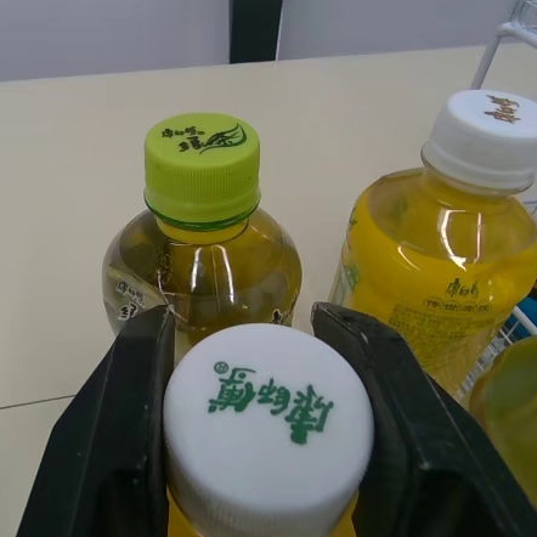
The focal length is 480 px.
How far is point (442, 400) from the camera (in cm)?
6.6
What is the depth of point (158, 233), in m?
0.133
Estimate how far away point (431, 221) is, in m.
0.144
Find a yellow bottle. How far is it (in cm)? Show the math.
Position in the image: (266, 434)
Edges: (165, 444), (372, 444)
Span in pixels = 372 - 165 = 207 px
True span ≈ 2.9 cm
Distance = focal length · true span / span in pixels = 480 · 2.9 / 207 = 6.7 cm
